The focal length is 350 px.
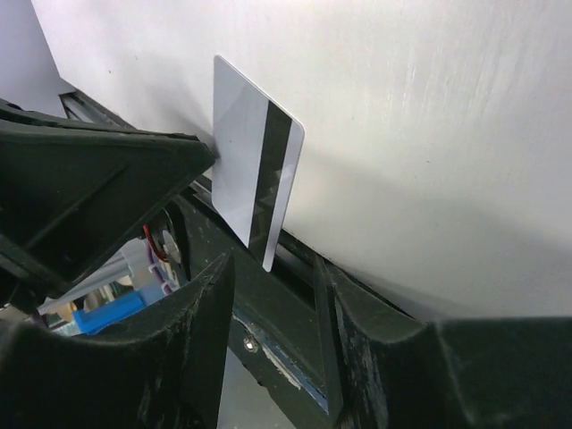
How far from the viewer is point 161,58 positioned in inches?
7.01

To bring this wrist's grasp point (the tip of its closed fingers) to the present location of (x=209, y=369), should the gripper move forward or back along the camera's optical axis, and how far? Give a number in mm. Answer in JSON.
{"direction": "back", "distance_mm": 46}

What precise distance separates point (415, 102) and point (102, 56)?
263mm

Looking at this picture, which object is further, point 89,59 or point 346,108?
point 89,59

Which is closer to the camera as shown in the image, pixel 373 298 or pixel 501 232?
pixel 501 232

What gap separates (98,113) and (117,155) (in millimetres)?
269

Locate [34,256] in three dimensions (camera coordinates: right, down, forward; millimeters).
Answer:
(-96, 15, 131)

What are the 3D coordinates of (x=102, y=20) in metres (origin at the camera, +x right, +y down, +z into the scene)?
(-0.122, -0.129, 0.228)

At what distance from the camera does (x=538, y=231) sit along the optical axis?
6.8 centimetres

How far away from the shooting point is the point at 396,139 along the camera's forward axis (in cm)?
8.6

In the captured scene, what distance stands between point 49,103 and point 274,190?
0.53 meters

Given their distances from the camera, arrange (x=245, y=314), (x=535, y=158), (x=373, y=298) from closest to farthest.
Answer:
(x=535, y=158) → (x=373, y=298) → (x=245, y=314)

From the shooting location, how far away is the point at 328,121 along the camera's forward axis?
102mm

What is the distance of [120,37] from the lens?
0.21 metres

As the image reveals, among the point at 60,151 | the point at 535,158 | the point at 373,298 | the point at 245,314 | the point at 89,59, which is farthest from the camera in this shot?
the point at 89,59

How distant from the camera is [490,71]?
0.209 ft

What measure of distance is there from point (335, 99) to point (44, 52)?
21.73 inches

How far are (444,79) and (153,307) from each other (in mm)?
87

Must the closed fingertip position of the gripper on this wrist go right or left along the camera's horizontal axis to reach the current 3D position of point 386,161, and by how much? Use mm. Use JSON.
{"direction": "right", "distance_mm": 31}

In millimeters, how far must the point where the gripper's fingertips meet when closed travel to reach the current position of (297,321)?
39

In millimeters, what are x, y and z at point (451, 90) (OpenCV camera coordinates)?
(33, -26, 71)

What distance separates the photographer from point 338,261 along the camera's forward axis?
0.12 meters

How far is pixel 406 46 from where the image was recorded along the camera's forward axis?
0.244 ft

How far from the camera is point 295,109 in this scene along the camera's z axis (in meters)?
0.11

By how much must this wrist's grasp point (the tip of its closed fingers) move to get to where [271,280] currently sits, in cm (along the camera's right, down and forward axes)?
(-0.3, 1.2, 2.8)

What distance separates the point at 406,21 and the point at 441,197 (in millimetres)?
39

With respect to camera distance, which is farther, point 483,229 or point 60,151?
point 60,151
